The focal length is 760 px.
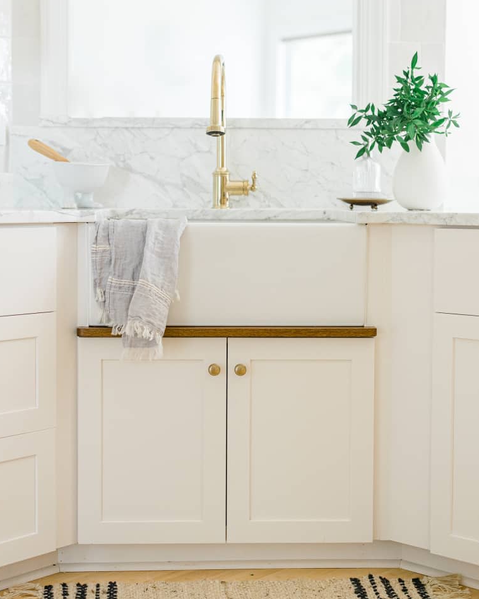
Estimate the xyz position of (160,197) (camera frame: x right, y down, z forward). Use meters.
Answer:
(-0.24, -0.31, 2.31)

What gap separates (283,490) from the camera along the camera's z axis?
1774 millimetres

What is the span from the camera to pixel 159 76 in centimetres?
236

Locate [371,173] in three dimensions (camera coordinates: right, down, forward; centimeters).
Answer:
(38, -36, 218)

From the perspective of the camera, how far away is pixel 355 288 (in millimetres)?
1754

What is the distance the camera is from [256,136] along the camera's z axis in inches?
91.2

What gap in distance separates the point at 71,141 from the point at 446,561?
1.55 meters

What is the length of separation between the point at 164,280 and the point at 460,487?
2.64 feet

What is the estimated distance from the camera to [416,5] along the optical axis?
2266mm

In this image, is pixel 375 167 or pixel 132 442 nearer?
pixel 132 442

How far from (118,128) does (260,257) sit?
0.80 m

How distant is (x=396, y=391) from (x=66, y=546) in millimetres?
865

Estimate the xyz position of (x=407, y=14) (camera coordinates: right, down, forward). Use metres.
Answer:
(0.50, -0.85, 2.27)

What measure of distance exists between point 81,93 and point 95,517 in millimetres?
1251

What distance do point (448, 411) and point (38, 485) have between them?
3.08ft

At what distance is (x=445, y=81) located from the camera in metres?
2.29

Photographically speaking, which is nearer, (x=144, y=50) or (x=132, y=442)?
(x=132, y=442)

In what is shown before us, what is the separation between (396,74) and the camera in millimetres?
2275

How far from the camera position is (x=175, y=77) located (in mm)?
2371

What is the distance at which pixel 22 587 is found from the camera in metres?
1.74

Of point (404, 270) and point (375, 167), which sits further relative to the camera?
point (375, 167)
